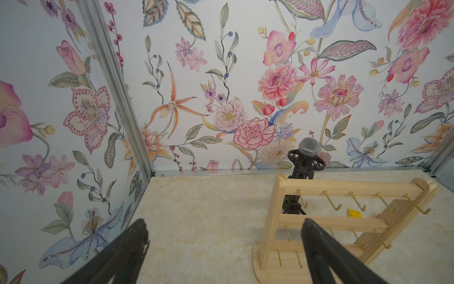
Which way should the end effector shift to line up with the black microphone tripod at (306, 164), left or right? right
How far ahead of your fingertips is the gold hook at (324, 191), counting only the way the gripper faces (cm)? 12.6 cm more.
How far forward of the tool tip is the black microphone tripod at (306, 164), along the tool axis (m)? It's 0.289 m.
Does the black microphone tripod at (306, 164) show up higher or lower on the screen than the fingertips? In the image, the black microphone tripod at (306, 164) appears higher than the fingertips.
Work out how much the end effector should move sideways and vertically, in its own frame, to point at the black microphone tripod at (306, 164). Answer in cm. Move the gripper 21.9 cm to the right and 16.3 cm down.
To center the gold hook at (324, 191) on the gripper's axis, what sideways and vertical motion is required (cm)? The in-plane displacement from the gripper axis to the gold hook at (324, 191) amounts to 15.7 cm to the right and 9.6 cm down.
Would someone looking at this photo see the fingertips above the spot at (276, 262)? Yes.
